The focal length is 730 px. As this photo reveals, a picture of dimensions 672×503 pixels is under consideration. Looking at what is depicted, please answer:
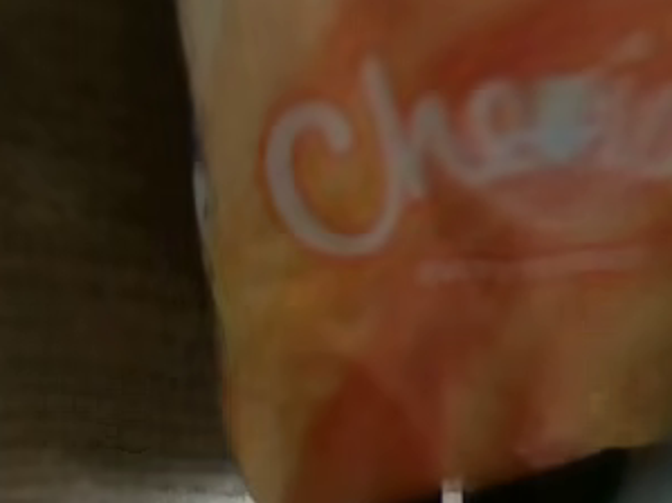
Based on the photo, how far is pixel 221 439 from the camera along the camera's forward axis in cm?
9.3

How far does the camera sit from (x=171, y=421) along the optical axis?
0.092 metres

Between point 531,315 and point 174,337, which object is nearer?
point 531,315

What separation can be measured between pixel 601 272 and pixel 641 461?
2.6 centimetres

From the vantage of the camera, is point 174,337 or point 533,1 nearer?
point 533,1

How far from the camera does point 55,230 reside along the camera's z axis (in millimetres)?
82

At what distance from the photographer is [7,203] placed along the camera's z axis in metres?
0.081

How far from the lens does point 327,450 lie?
0.064 m

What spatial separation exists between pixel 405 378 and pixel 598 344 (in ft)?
0.055

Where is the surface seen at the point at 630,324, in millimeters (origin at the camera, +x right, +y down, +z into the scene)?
(25, 6, 60)

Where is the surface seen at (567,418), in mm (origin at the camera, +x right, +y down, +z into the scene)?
(21, 15, 63)

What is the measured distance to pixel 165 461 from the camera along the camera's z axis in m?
0.094

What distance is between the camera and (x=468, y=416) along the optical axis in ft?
0.205

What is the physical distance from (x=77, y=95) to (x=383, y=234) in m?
0.040

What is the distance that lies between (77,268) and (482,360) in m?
0.047

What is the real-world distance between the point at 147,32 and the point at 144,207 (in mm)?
19

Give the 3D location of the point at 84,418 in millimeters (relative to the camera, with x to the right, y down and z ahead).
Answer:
(-28, 19, 90)

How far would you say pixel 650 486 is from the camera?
7.2 cm

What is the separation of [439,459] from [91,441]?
0.152 feet

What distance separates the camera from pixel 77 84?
0.077 m

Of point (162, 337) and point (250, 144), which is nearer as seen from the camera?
point (250, 144)
